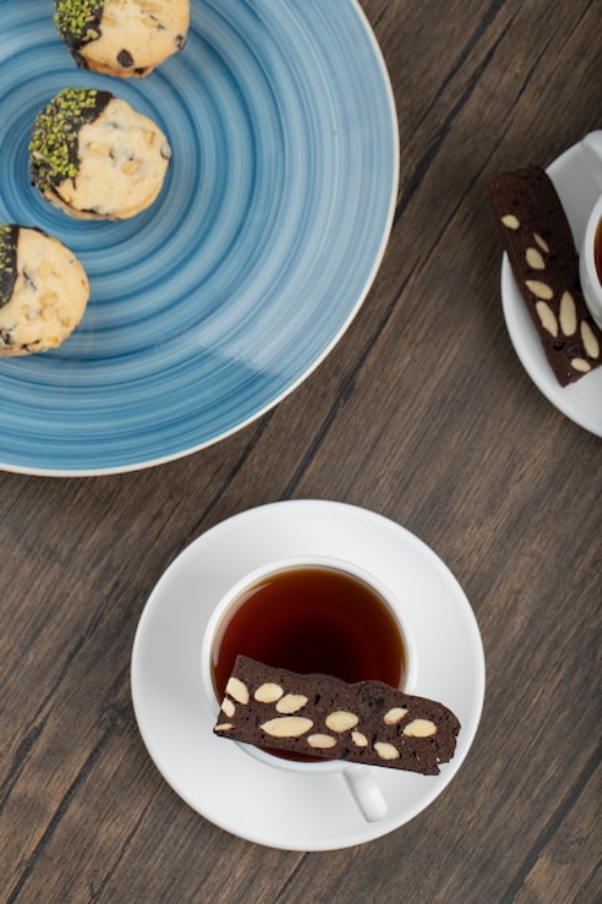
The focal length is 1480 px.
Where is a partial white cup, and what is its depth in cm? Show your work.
Location: (345, 770)
Endpoints: (273, 562), (368, 819)
Span in the image = sqrt((368 - 273)**2 + (819 - 562)**2) = 274 px
Physical span ~ 10.7 cm
Distance = focal length * physical span / span in the image = 1480 * 10.7 / 274 = 57.8 cm
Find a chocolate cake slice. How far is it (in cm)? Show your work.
Location: (335, 719)
Endpoints: (225, 699), (454, 740)
Span in the image = sqrt((454 - 225)**2 + (740 - 699)**2) = 233 px
Physical span ~ 9.0 cm
Distance = focal length * physical span / span in the image = 1480 * 9.0 / 233 = 57.2 cm
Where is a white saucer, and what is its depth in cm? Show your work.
Location: (192, 714)
Endpoints: (184, 797), (417, 540)
Span in the image = sqrt((417 - 184)**2 + (797 - 540)**2) = 347 px
Physical span ~ 14.5 cm
Distance = focal length * physical span / span in the image = 1480 * 14.5 / 347 = 61.8 cm
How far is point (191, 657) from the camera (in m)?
0.618
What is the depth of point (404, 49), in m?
0.629
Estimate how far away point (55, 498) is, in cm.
63.5
